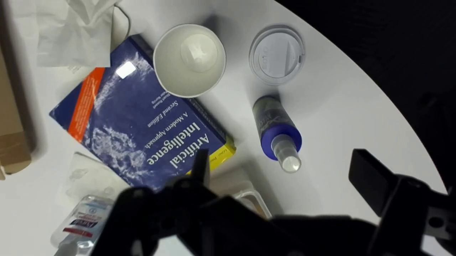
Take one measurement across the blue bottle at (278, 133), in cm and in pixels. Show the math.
True size ≈ 4.5 cm
Endpoints: (261, 145), (294, 124)
Apparent size = sqrt((294 - 261)^2 + (145 - 124)^2) = 39 px
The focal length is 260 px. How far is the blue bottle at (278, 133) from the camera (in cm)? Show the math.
Distance = focal length * true size / apparent size = 260 * 4.5 / 39 = 30.0 cm
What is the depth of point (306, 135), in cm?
46.2
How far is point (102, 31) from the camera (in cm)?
37.5
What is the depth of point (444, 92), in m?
1.19
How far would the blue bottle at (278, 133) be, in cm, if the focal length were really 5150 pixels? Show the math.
Distance = focal length * true size / apparent size = 5150 * 4.5 / 39 = 594.2 cm
